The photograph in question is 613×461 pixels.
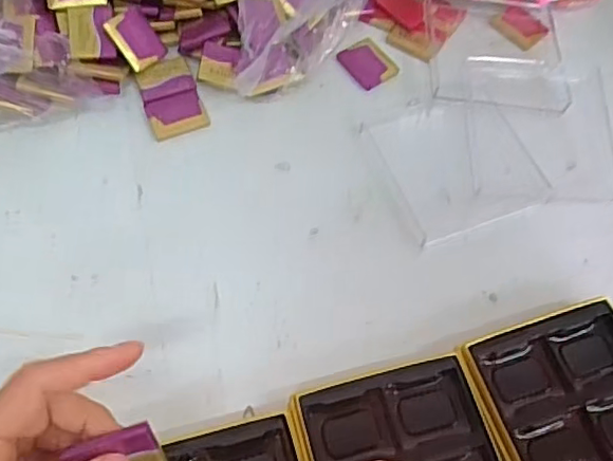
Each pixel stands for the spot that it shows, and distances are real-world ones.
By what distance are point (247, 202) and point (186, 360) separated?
0.12 meters

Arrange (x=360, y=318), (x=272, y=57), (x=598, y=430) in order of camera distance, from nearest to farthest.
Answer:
(x=598, y=430)
(x=360, y=318)
(x=272, y=57)

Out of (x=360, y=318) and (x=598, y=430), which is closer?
(x=598, y=430)

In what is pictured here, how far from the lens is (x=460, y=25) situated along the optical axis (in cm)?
51.0

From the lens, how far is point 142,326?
0.38 meters

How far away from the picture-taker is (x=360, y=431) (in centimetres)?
33.5

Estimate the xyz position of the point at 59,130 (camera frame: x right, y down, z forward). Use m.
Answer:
(-0.172, -0.070, 0.438)

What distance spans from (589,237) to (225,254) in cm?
24.2

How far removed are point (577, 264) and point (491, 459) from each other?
0.511ft

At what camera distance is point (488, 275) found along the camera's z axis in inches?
16.08

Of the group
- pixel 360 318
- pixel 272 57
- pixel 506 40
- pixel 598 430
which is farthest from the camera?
pixel 506 40

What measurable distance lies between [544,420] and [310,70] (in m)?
0.28

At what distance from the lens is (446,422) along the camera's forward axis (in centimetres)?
33.7

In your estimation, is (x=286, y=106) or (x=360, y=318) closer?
(x=360, y=318)

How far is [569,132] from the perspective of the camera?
45.2 centimetres

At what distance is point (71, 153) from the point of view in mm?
432

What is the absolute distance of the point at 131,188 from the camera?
0.42 metres

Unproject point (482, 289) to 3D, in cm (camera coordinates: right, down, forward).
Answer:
(11.3, 3.8, 40.3)

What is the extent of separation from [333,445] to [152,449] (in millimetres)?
101

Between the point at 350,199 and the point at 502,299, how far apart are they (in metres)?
0.12

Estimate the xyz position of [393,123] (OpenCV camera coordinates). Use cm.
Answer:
(6.3, -7.7, 45.2)

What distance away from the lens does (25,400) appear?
0.24m
